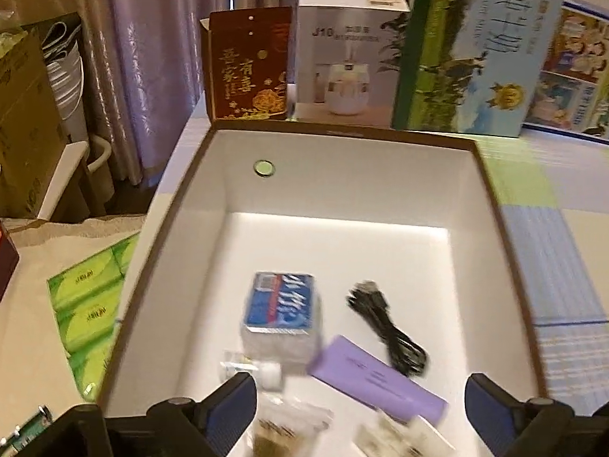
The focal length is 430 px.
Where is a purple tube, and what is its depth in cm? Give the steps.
Position in the image: (348, 369)
Edge pixels: (368, 404), (389, 367)
Span in the image = sqrt((389 - 368)^2 + (404 - 367)^2) = 43 px
True span ≈ 3.3 cm
Distance = focal length * true span / span in the image = 430 * 3.3 / 43 = 33.0 cm
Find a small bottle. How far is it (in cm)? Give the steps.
Position in the image: (268, 374)
Edge pixels: (219, 365), (282, 377)
Span in the image = sqrt((282 - 219)^2 + (377 - 365)^2) = 64 px
True span ≈ 4.9 cm
Distance = focal length * true span / span in the image = 430 * 4.9 / 64 = 32.9 cm
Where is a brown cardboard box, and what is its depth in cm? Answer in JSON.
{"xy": [21, 134], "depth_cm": 76.6}
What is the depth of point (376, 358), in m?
0.342
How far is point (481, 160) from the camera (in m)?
0.359
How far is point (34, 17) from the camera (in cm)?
100.9
